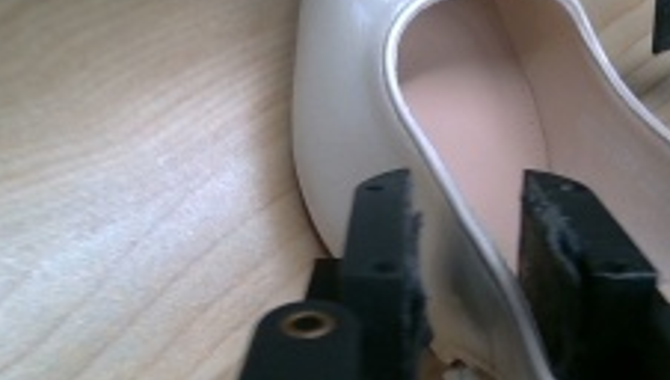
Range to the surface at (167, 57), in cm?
~15.3cm
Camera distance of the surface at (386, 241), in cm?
~8.5cm
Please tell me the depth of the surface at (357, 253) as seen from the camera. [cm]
~8.3cm
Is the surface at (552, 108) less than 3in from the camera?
no
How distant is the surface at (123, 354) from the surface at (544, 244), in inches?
~3.2in
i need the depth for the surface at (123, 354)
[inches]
~4.9in
